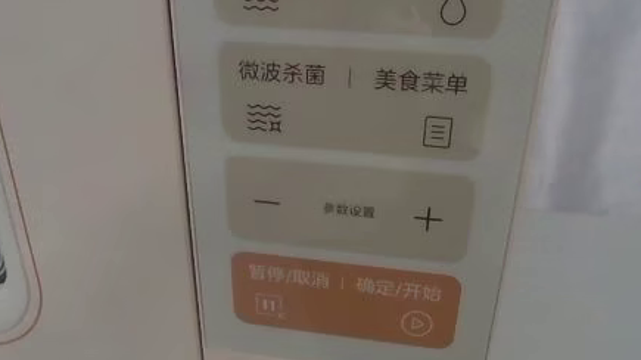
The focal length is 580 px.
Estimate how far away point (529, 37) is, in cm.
11.3
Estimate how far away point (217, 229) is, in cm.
14.7
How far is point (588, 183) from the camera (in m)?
0.458
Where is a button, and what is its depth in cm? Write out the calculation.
Position in the image: (357, 210)
Edge pixels: (227, 198), (471, 220)
Apparent size = sqrt((471 - 227)**2 + (220 - 198)**2) = 245 px
Physical size ~ 5.8 cm
Depth = focal length * physical size / apparent size = 580 * 5.8 / 245 = 13.7 cm
